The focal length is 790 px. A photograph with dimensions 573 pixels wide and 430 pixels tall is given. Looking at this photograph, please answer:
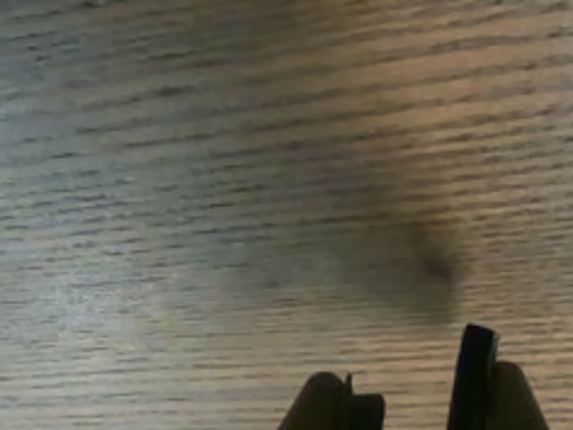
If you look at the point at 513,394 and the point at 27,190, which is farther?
the point at 27,190

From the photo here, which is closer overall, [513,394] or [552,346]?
[513,394]

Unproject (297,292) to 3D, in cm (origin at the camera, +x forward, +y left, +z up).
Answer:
(11.1, -0.2, -1.0)

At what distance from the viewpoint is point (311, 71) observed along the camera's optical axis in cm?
8.9

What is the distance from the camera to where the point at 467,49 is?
83mm

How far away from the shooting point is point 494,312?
0.10m

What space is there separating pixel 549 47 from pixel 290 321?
0.06m

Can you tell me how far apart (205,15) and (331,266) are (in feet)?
0.12

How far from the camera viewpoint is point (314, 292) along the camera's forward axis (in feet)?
0.36

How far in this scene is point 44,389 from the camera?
138mm

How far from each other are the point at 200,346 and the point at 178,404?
0.049 feet

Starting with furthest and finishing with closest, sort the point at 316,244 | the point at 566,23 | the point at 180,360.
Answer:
the point at 180,360 → the point at 316,244 → the point at 566,23

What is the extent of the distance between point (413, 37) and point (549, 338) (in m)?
0.05

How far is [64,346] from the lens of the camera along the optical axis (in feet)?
0.42

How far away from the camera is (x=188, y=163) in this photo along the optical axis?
10.1 cm

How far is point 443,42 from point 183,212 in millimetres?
42

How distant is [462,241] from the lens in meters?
0.10

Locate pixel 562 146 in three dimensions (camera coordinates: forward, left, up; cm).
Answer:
(8.7, -3.2, 0.8)

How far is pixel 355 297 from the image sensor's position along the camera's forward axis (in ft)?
0.36

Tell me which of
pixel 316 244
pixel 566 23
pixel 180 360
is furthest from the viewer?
pixel 180 360

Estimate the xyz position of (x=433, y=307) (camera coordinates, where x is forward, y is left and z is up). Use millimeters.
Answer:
(107, -20, -12)

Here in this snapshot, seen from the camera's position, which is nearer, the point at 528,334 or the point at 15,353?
the point at 528,334
